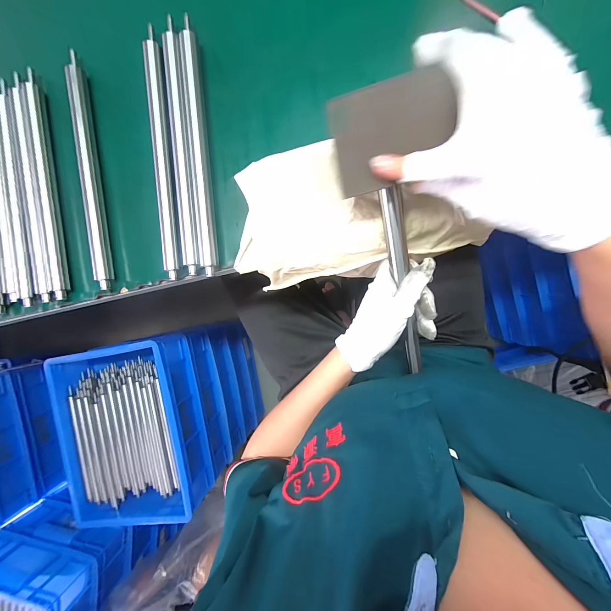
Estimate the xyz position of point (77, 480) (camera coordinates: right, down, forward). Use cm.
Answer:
(-52.2, 40.2, 61.6)

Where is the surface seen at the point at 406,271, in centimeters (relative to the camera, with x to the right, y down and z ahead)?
(10.2, -3.4, 27.2)

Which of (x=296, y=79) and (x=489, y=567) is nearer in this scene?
(x=489, y=567)

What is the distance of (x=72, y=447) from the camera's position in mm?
619

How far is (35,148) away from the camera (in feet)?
1.062

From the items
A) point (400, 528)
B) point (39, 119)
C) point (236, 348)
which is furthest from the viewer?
point (236, 348)

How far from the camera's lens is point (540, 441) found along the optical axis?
0.172m

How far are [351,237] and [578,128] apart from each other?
168 millimetres

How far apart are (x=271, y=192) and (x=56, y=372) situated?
2.321ft

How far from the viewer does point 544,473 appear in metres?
0.158

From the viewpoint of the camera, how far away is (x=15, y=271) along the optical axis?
1.068 ft

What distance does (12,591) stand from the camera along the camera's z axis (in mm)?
532

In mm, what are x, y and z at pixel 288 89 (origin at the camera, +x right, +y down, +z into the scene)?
(-17, -223, 278)

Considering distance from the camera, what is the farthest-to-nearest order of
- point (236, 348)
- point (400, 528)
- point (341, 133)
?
point (236, 348) > point (341, 133) > point (400, 528)

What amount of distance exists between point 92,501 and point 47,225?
642 mm

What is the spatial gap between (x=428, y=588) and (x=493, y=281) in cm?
87.2

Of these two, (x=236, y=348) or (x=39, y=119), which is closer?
(x=39, y=119)

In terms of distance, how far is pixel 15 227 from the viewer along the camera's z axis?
1.072 ft

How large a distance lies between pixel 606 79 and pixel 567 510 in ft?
1.188

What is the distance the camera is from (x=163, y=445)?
1.959ft

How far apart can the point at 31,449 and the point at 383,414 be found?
103.7 cm

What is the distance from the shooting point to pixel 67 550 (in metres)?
0.612

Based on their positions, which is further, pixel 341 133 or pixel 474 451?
pixel 341 133
